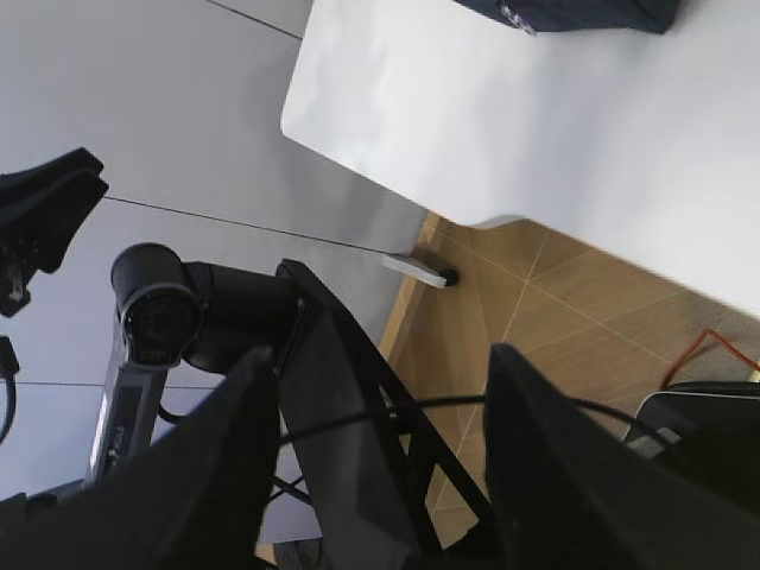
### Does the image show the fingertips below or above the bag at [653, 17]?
In the image, the fingertips are below the bag at [653, 17].

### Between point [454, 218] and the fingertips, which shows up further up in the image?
Point [454, 218] is further up in the image.

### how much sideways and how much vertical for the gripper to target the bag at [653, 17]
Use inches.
The in-plane displacement between the gripper axis and the bag amounts to 6.2 in to the right and 2.5 in up.

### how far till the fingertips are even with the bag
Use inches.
The forward offset of the bag from the gripper's fingertips along the tool axis is 9.6 in.

